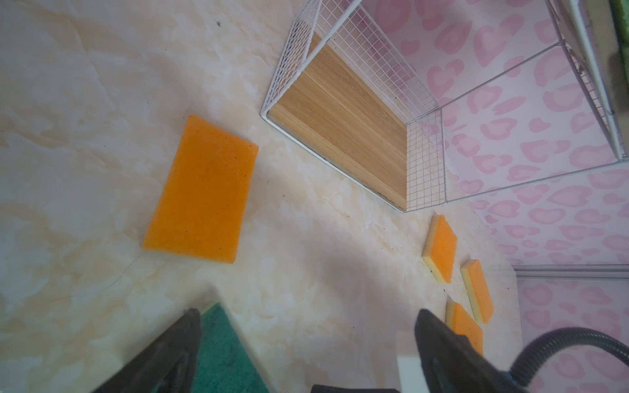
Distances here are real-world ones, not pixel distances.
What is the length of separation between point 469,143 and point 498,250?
1.235 ft

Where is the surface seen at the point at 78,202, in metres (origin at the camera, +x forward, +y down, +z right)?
(0.158, 0.004, -0.164)

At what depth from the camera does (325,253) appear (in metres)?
0.28

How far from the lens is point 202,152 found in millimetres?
199

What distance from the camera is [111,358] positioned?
15.1 centimetres

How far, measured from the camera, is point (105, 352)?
15.0cm

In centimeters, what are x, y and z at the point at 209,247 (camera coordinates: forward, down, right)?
(18.7, 4.1, -8.2)

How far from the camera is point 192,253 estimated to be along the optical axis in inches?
7.04

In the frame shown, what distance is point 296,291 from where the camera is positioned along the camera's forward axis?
9.70 inches

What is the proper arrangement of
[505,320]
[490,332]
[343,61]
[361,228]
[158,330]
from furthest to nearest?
1. [505,320]
2. [490,332]
3. [343,61]
4. [361,228]
5. [158,330]

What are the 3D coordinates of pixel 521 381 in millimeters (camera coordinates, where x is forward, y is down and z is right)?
(109, 86, 107)

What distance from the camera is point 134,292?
0.544 feet

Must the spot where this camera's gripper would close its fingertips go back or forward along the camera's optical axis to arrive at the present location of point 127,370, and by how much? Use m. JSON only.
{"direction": "back", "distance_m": 0.030}

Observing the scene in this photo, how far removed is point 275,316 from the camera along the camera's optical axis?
0.23 metres

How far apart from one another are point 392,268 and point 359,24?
49.2 centimetres

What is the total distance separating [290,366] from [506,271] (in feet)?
2.71

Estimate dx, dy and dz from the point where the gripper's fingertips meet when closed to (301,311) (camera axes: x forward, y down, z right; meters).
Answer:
(0.150, 0.069, -0.005)

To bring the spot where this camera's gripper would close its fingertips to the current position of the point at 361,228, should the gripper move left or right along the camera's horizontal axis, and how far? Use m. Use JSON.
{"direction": "right", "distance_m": 0.085}

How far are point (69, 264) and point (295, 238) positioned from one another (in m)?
0.19

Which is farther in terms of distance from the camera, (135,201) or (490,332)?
(490,332)

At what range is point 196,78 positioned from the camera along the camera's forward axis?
0.761 feet

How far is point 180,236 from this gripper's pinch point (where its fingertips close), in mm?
130

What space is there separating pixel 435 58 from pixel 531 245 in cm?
65.8

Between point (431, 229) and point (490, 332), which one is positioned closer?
point (431, 229)

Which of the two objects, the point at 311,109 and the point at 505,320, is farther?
the point at 505,320

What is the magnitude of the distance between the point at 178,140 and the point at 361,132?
0.896ft

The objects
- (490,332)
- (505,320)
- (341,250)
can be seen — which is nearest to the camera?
(341,250)
